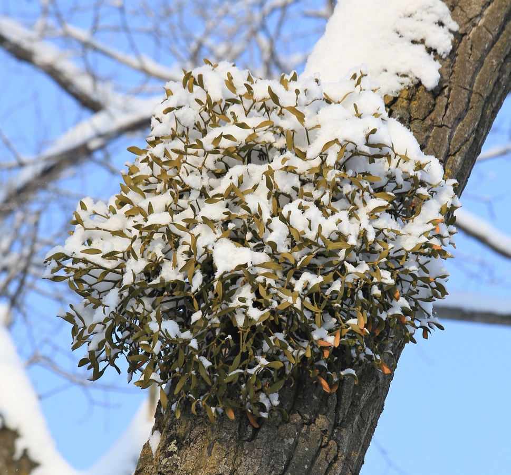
[request] The mistletoe clump — depth?
[reply] Approx. 1038 mm.
[request] The spot at pixel (420, 58) — depth?
[reply] Approx. 1175 mm.
[request] The spot at pixel (215, 390) — depth?
[reply] Approx. 1039 mm.
[request] The spot at pixel (191, 103) — depth?
[reply] Approx. 1087 mm.
[request] The spot at pixel (255, 193) — depth?
[reply] Approx. 1055 mm.
